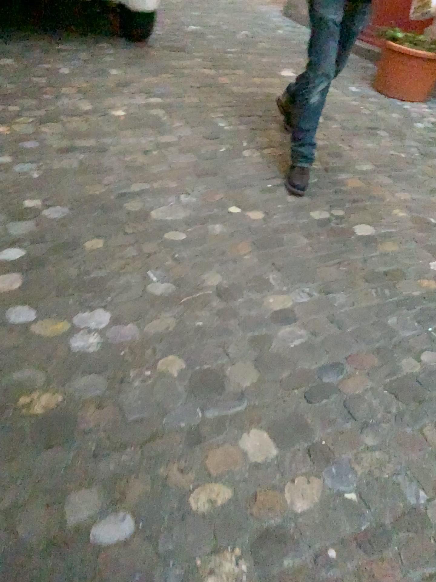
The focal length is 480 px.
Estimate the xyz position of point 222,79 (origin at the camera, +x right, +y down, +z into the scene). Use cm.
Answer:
(4, -150, 352)

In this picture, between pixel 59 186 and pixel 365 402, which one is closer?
pixel 365 402

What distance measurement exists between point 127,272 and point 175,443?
69cm

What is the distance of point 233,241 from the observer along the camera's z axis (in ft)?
6.40

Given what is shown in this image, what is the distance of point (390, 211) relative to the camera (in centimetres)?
234

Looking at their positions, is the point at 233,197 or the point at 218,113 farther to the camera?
the point at 218,113

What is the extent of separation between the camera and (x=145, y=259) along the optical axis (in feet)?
5.83

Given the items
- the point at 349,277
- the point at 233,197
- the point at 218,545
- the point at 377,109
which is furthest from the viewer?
the point at 377,109

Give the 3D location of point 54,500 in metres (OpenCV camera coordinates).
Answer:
(-0.36, 0.48, 1.08)

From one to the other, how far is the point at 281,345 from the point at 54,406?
2.32ft

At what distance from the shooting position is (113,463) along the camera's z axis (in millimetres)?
1162

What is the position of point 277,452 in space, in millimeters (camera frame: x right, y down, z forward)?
(155, 434, 1246)

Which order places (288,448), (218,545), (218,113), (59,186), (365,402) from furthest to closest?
(218,113) → (59,186) → (365,402) → (288,448) → (218,545)

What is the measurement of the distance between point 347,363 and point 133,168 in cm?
138

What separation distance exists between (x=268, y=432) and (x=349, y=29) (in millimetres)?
1883

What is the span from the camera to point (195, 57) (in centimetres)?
387

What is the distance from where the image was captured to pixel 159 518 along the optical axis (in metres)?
1.08

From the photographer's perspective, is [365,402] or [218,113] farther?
[218,113]

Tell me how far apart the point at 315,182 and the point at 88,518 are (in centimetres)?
192

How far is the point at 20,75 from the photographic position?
306 cm

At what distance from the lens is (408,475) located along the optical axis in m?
1.25

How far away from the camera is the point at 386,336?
1.64 metres

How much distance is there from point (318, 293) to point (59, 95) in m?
2.07
